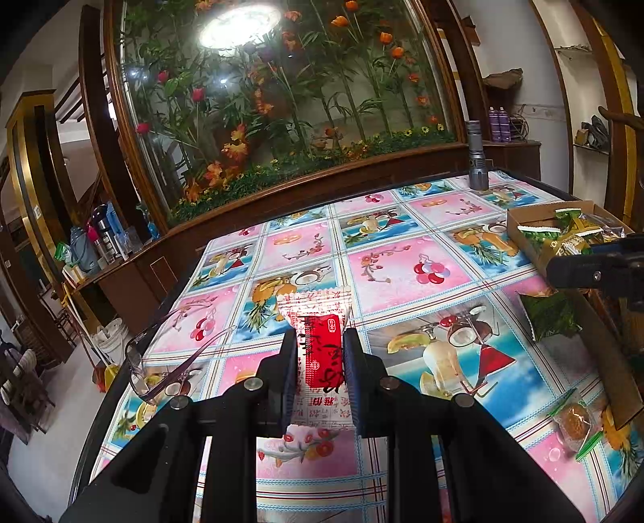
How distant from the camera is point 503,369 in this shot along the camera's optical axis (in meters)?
0.138

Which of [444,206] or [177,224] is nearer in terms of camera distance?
[444,206]

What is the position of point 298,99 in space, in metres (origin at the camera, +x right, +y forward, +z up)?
(-0.114, 1.040, 0.870)

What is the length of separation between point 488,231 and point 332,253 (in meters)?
0.239

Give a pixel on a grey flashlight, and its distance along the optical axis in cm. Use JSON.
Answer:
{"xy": [477, 161], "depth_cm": 40.7}

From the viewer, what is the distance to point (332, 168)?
117.3 centimetres

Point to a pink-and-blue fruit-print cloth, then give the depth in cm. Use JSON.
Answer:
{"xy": [406, 270], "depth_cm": 28.1}

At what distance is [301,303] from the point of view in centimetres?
12.9

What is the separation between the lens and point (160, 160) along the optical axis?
3.558 ft

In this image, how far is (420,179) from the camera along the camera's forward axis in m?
0.549

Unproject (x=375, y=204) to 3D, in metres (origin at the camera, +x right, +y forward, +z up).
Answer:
(0.112, 0.491, 0.138)

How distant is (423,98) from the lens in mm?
1081

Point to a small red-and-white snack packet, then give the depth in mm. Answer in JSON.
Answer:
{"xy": [319, 342], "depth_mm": 109}

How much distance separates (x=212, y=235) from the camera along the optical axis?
1.228 m

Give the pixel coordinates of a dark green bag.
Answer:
[551, 318]

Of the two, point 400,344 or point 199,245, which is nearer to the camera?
point 400,344

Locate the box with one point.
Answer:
(527,225)

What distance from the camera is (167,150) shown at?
106.3 centimetres

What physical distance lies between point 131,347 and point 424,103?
5.279 ft

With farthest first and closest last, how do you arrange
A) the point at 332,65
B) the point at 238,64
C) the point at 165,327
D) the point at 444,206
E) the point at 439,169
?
the point at 439,169 > the point at 332,65 > the point at 238,64 > the point at 444,206 > the point at 165,327

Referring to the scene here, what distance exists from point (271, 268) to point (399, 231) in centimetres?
21.1

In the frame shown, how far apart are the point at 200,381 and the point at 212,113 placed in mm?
1293
